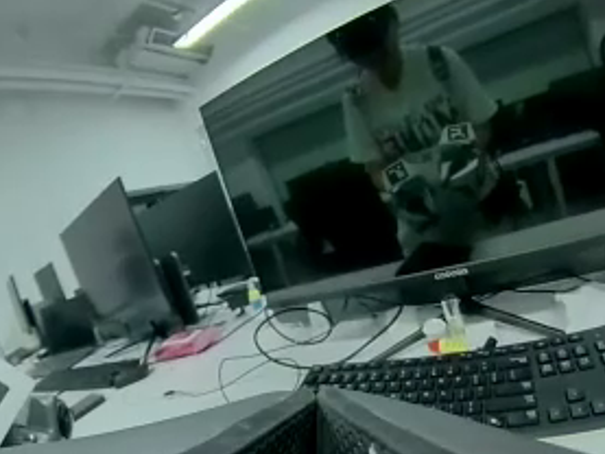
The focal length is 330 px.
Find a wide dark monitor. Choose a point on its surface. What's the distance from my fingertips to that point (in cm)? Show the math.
Where the fingertips would meet: pixel (293, 387), depth ≈ 10.7 cm
Wide dark monitor: pixel (193, 223), depth ≈ 113.6 cm
Ahead = object depth - fingertip depth = 113.6 - 10.7 = 102.9 cm
Right of the fingertips ≈ -42.4 cm
Down from the fingertips ≈ -8.4 cm
Total distance = √(ahead² + right² + down²) = √(102.9² + (-42.4)² + (-8.4)²) = 111.6 cm
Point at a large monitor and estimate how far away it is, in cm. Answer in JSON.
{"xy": [483, 129], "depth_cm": 34.8}
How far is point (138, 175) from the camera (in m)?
3.261
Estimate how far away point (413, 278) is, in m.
0.429
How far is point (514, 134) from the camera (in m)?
0.335
